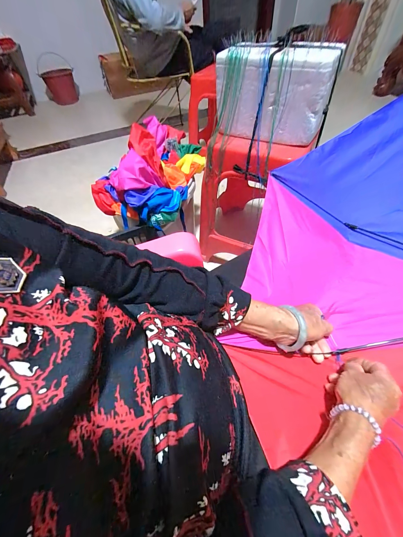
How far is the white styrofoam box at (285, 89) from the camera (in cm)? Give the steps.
Opposite edges: (215, 59), (341, 59)
Physical size ≈ 34.3 cm
Size in the image = 341 − 215 = 126 px
Focal length ≈ 230 px
Distance from the camera = focal length × physical size ÷ size in the image = 230 × 34.3 ÷ 126 = 62.6 cm
